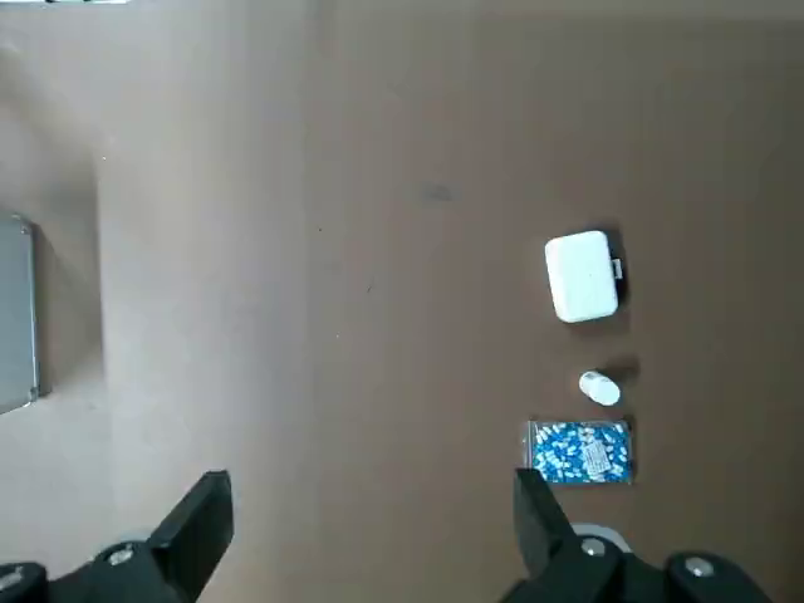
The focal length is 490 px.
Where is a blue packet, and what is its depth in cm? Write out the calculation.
Location: (582, 451)
Endpoints: (525, 452), (631, 452)
Apparent span = 631 − 525 = 106 px
Real span ≈ 13.9 cm
Depth = focal length × real span ÷ apparent span = 490 × 13.9 ÷ 106 = 64.3 cm
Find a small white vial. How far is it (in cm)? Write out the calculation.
Location: (593, 383)
Endpoints: (581, 376), (617, 400)
Apparent span = √((617 − 581)² + (400 − 376)²) = 43 px
Real span ≈ 5.6 cm
Depth = focal length × real span ÷ apparent span = 490 × 5.6 ÷ 43 = 63.8 cm
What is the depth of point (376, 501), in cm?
65.9
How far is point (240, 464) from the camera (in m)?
0.659
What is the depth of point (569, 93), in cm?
62.4
